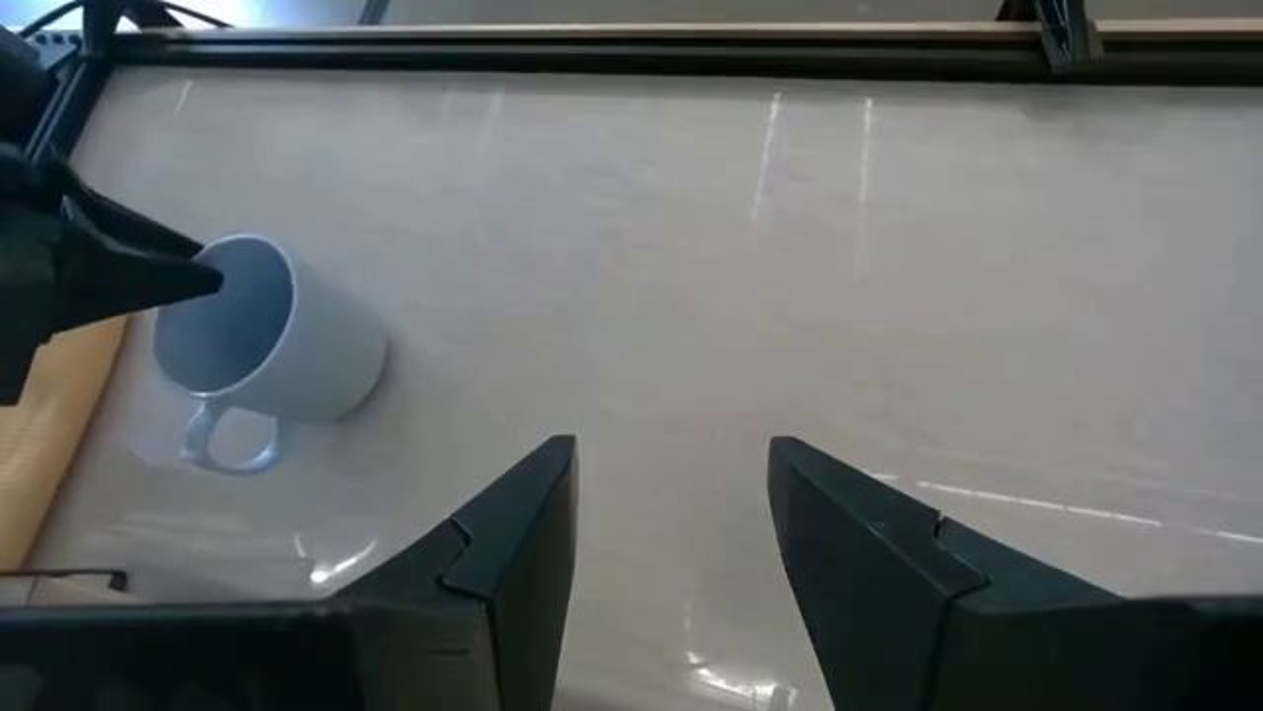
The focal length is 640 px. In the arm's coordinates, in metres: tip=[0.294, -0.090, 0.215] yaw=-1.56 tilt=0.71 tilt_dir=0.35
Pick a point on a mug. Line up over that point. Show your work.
Mug: at (283, 344)
Where the gripper would land: (780, 528)
Offset right in the picture ≈ -0.232 m
Offset up in the picture ≈ 0.087 m
Picture right, in the arm's axes = (cos(yaw), sin(yaw)) = (cos(-1.56), sin(-1.56)) = (0.011, -1.000)
Picture up, in the arm's axes = (-sin(yaw), cos(yaw)) = (1.000, 0.011)
Move = offset right × picture right + offset up × picture up = -0.232 × (0.011, -1.000) + 0.087 × (1.000, 0.011) = (0.084, 0.233) m
Target = tip + move = (0.294, -0.090) + (0.084, 0.233) = (0.378, 0.143) m
Distance to move = √(0.084² + 0.233²) = 0.248 m
Lined up before the move (within 0.02 m)? 0.248 ≥ 0.02, so no
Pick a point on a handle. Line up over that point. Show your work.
Handle: at (194, 453)
Where the gripper would land: (780, 528)
Offset right in the picture ≈ -0.323 m
Offset up in the picture ≈ 0.041 m
Picture right, in the arm's axes = (cos(yaw), sin(yaw)) = (cos(-1.56), sin(-1.56)) = (0.011, -1.000)
Picture up, in the arm's axes = (-sin(yaw), cos(yaw)) = (1.000, 0.011)
Move = offset right × picture right + offset up × picture up = -0.323 × (0.011, -1.000) + 0.041 × (1.000, 0.011) = (0.037, 0.323) m
Target = tip + move = (0.294, -0.090) + (0.037, 0.323) = (0.331, 0.233) m
Distance to move = √(0.037² + 0.323²) = 0.325 m
Lined up before the move (within 0.02 m)? 0.325 ≥ 0.02, so no
